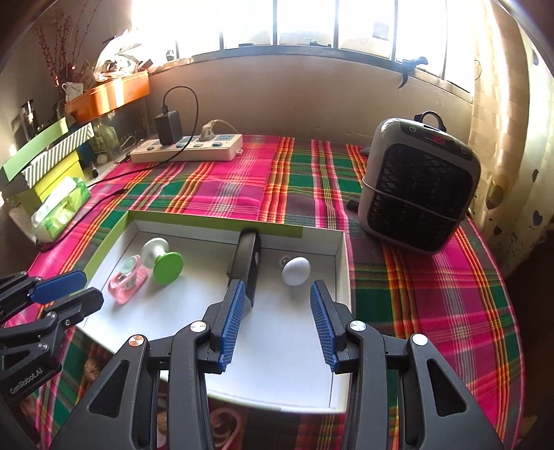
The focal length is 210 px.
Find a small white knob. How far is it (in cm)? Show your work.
Position in the image: (297, 271)
Endpoints: (282, 271), (310, 271)
Size in the image = 310 - 282 = 28 px
Real size ≈ 2.3 cm
Distance from the camera = focal length * real size / size in the image = 210 * 2.3 / 28 = 17.2 cm
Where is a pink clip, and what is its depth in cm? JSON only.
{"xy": [124, 285], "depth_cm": 15.8}
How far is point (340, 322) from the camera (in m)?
0.08
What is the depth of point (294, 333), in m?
0.15
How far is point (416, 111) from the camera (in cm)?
36.6
